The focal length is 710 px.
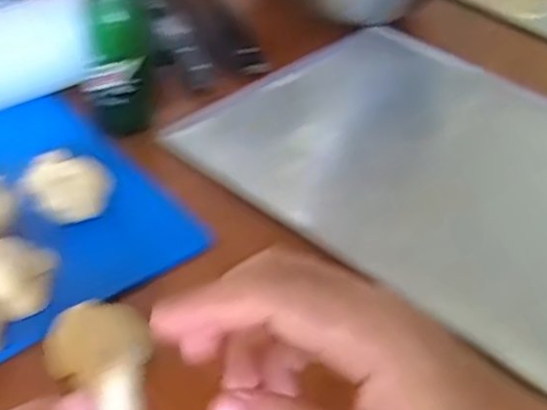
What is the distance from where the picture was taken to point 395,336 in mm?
242

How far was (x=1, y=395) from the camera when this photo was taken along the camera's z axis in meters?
0.432

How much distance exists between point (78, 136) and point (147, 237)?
0.142 m

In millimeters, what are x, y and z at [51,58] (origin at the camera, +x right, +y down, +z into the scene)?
(-201, -133, 625)

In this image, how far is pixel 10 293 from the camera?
41.9cm

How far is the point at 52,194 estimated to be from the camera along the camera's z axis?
49.1 cm

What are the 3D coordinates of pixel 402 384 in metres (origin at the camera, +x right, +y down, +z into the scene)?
(0.043, 0.059, 0.238)

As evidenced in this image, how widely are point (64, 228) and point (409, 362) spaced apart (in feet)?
1.027

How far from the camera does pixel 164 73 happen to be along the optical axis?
2.353 ft

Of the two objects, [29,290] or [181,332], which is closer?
[181,332]

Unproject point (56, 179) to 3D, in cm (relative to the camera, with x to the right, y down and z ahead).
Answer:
(-15.5, -1.9, 49.6)

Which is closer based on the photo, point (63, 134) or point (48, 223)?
point (48, 223)

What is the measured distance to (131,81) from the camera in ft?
1.862

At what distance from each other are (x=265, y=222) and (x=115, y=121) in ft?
0.627

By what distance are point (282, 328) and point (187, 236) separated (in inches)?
10.52

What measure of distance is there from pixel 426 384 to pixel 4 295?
275mm

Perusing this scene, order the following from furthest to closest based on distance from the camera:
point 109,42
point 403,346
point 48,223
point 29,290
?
point 109,42, point 48,223, point 29,290, point 403,346

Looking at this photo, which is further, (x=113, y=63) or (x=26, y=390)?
(x=113, y=63)

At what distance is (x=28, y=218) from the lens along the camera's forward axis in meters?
0.477

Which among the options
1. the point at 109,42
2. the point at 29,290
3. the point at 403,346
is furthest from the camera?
the point at 109,42

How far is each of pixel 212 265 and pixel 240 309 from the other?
0.251m

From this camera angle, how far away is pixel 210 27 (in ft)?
2.399

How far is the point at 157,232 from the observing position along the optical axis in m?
0.501
